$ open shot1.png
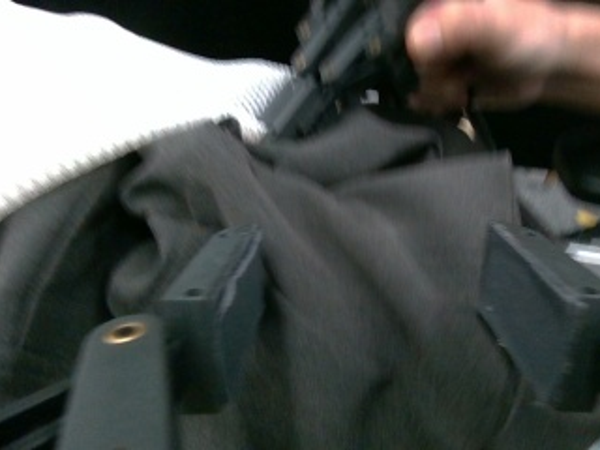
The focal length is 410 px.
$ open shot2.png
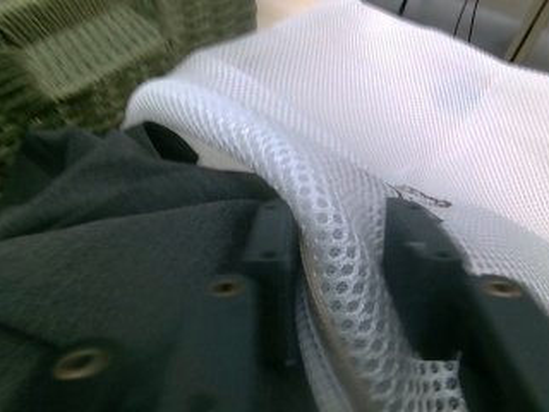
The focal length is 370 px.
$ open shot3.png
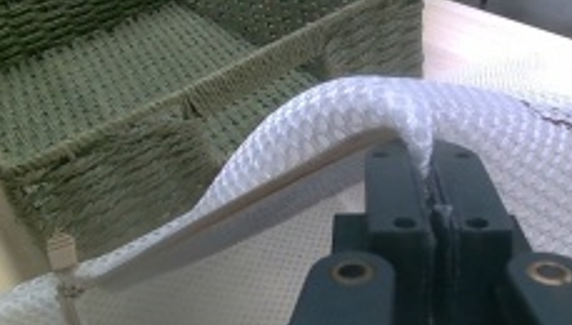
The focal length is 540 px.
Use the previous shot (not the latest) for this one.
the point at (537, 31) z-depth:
1.12m
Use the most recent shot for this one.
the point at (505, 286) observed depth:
0.07m
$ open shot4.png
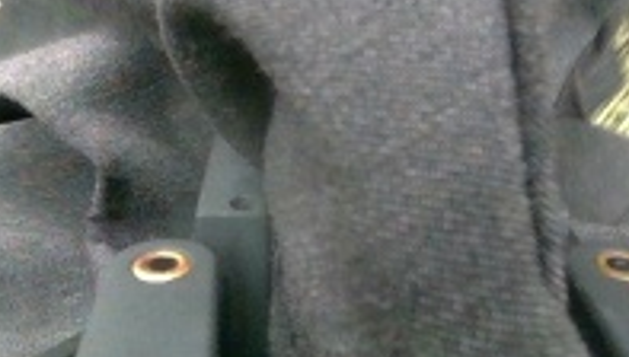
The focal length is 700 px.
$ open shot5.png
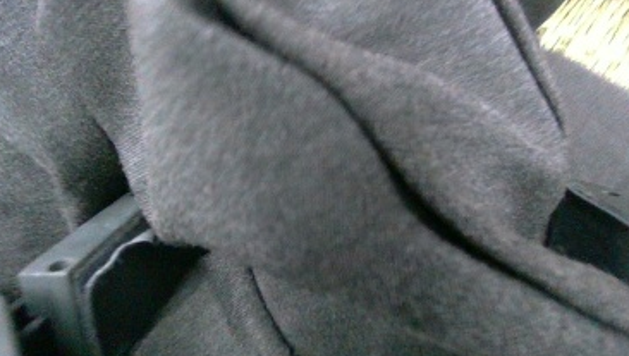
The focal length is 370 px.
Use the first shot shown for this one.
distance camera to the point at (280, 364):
0.12m
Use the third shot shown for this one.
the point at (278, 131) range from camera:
0.16m
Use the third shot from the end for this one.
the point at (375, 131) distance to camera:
0.14m
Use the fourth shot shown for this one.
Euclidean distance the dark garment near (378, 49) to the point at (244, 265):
0.03m
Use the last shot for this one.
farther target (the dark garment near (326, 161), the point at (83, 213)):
the point at (83, 213)
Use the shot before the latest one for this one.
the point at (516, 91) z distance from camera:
0.07m
